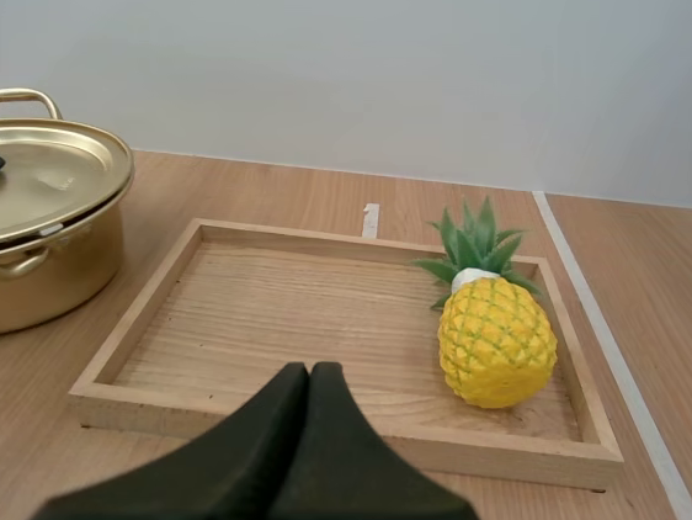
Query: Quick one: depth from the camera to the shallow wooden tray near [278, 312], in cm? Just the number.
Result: 30.2
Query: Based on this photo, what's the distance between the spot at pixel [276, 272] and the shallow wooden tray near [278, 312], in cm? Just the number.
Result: 4.0
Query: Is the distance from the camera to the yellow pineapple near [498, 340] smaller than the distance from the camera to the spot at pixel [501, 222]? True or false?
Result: true
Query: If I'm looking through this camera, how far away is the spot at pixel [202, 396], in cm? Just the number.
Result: 24.9
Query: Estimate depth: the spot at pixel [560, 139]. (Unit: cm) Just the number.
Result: 43.8
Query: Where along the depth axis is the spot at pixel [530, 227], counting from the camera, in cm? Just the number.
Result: 41.8
